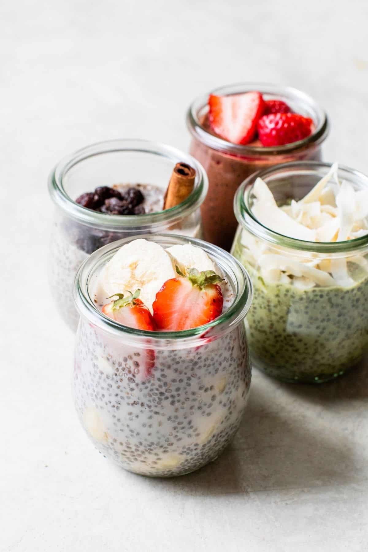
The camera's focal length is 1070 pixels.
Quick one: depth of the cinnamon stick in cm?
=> 47.6 cm
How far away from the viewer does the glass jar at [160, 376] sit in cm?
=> 40.2 cm
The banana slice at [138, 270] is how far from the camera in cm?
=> 42.0 cm
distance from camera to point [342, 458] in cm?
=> 46.5 cm
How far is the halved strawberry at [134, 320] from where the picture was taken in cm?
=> 39.8 cm
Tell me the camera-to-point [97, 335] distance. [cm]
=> 41.0 cm
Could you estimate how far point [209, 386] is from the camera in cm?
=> 41.1 cm
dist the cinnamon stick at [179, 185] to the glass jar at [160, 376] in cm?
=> 10.8 cm
